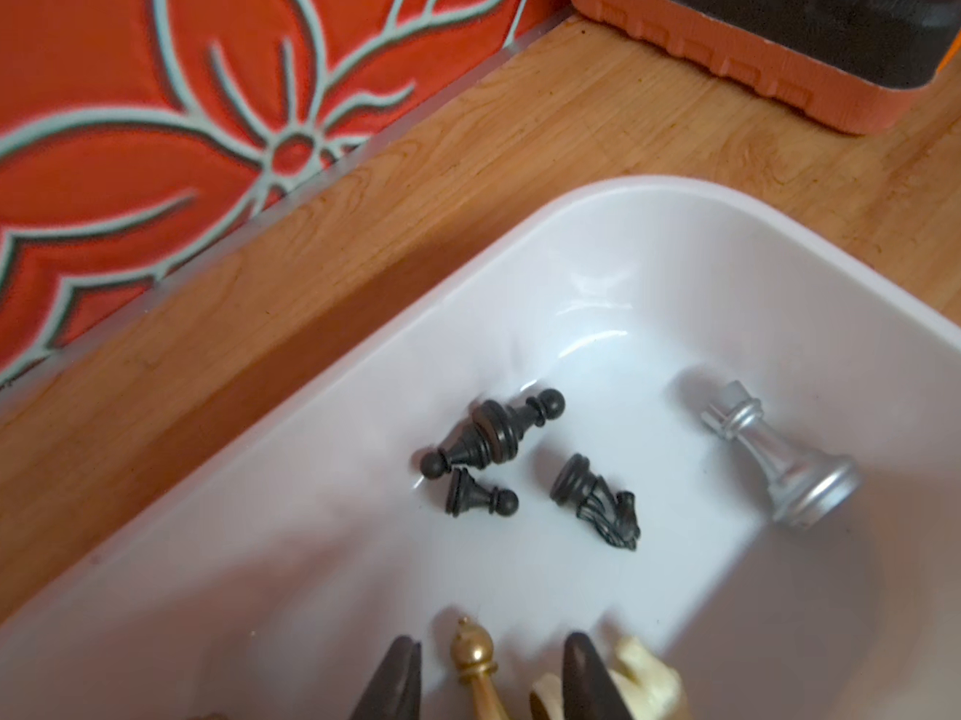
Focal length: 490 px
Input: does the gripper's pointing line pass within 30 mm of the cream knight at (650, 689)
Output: No.
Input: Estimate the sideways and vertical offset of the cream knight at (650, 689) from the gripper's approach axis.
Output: Move the gripper 45 mm right and 45 mm down.
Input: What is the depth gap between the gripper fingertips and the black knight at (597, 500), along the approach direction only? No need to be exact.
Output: Estimated 63 mm.
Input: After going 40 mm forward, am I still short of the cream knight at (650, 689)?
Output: No.
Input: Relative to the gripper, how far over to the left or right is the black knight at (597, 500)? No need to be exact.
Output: 36 mm right.
